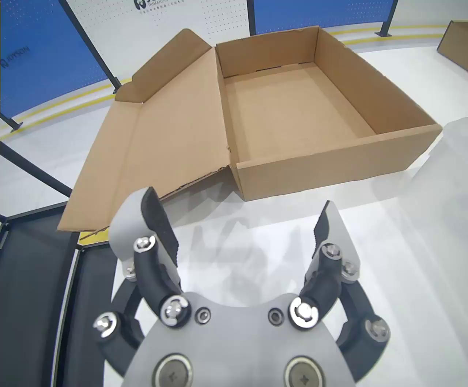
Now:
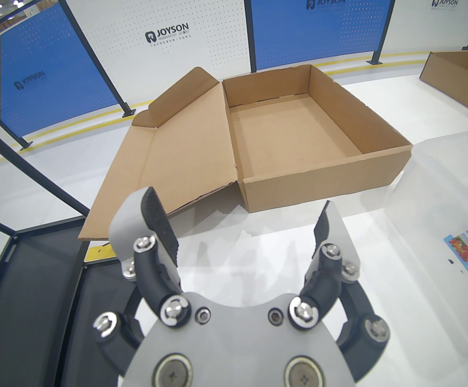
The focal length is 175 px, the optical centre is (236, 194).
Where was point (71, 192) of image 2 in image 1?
[65, 175]
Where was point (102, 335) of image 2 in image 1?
on the gripper
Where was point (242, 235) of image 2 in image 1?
[237, 227]
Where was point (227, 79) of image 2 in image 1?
[221, 44]
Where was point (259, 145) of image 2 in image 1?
[257, 122]
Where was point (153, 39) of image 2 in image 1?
[143, 6]
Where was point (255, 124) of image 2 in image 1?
[253, 98]
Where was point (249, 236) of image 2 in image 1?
[244, 228]
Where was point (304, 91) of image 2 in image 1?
[309, 60]
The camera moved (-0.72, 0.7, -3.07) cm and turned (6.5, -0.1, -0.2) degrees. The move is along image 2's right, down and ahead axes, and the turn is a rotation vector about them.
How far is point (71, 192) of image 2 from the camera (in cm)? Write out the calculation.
Same point in image 1: (65, 175)
Lens distortion: too large to triangulate
Estimated depth ≈ 130.7 cm
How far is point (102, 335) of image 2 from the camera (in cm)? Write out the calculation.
Same point in image 1: it moves with the camera, so can't triangulate
Estimated depth ≈ 6.0 cm
